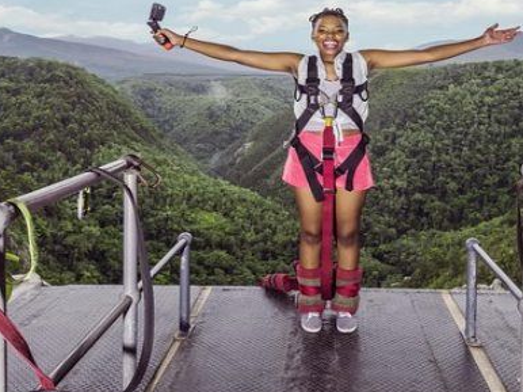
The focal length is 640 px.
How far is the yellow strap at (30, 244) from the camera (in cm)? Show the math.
Edges: (18, 198), (33, 275)
Physical size ≈ 22.9 cm
Size in pixels = √((33 − 18)² + (275 − 198)²) = 78 px
Distance = focal length × physical size ÷ size in pixels = 640 × 22.9 ÷ 78 = 187.9 cm
